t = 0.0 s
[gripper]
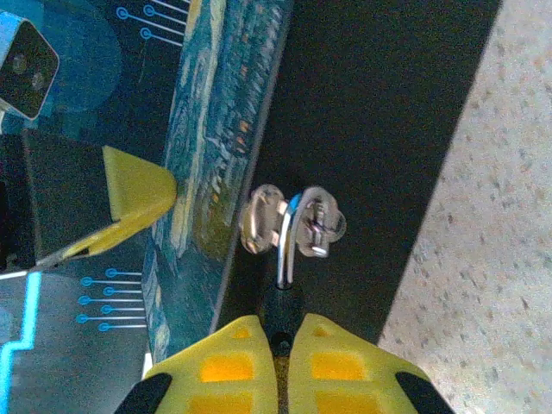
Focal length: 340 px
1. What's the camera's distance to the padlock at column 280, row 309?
Approx. 89 mm.
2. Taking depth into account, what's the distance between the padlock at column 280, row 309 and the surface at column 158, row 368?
Approx. 34 mm.
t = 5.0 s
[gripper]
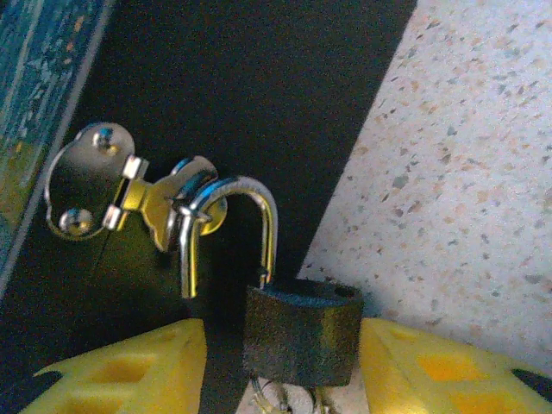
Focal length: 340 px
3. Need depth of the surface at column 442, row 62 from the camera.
Approx. 105 mm.
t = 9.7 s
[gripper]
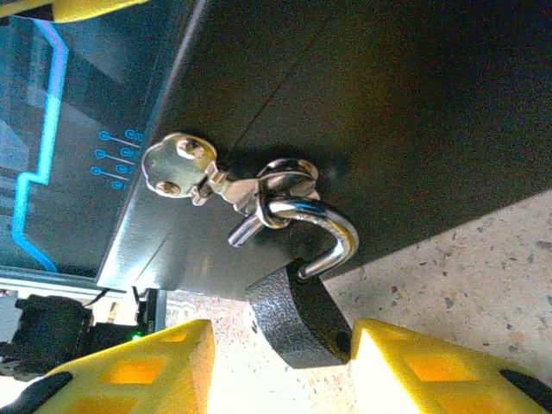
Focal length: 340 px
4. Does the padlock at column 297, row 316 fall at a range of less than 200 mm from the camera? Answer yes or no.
Yes.
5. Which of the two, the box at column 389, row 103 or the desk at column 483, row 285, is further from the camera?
The desk.
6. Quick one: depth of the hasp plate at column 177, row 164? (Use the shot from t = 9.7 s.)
Approx. 73 mm.
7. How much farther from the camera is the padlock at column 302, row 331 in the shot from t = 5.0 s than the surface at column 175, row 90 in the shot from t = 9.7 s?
28 mm.
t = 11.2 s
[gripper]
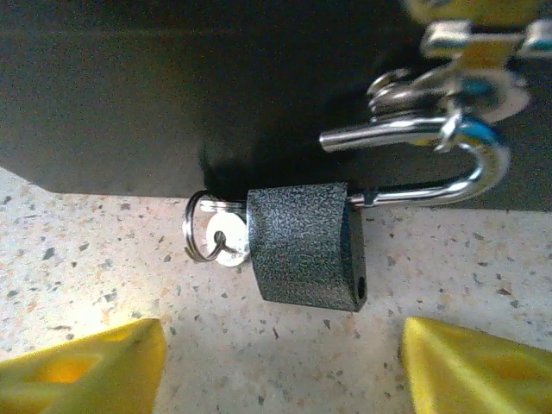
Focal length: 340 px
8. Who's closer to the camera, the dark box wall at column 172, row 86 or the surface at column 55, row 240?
The dark box wall at column 172, row 86.
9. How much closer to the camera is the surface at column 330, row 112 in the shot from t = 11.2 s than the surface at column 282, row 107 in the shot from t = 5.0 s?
26 mm.
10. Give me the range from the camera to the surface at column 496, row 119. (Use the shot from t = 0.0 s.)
Approx. 123 mm.
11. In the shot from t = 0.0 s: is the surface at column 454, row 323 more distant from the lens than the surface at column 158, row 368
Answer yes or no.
Yes.
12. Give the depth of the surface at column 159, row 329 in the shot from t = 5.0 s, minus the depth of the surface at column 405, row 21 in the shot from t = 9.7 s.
32 mm.
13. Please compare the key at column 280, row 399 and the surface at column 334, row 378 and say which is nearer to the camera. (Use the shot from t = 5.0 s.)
The surface at column 334, row 378.
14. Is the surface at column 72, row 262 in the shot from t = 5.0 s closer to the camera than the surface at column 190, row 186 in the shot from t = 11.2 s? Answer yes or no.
Yes.
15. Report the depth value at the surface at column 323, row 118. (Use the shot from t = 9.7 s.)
Approx. 66 mm.
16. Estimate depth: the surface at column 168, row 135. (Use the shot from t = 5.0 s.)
Approx. 73 mm.
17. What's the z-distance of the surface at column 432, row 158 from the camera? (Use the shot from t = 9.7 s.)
Approx. 74 mm.
